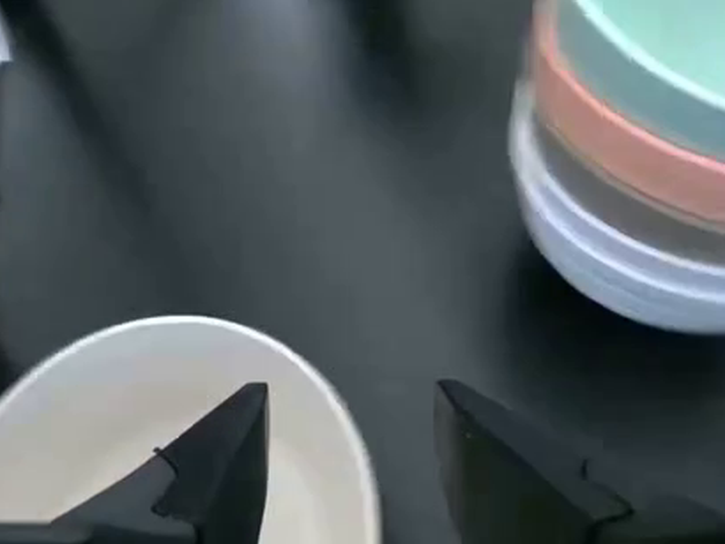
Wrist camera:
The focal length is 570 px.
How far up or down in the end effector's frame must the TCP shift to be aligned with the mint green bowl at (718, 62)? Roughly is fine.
The up/down move of the end effector in its own frame that lines it up with the mint green bowl at (718, 62) is 7 centimeters up.

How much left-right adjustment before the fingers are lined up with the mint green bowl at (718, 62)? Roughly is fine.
16 centimeters right to line up with the mint green bowl at (718, 62).

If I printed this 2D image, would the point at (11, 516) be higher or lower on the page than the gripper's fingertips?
In the 2D image, the point at (11, 516) appears lower than the gripper's fingertips.

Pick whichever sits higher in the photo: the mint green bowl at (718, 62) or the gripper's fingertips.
In the photo, the mint green bowl at (718, 62) appears higher than the gripper's fingertips.

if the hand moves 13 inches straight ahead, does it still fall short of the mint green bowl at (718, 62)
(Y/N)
N.

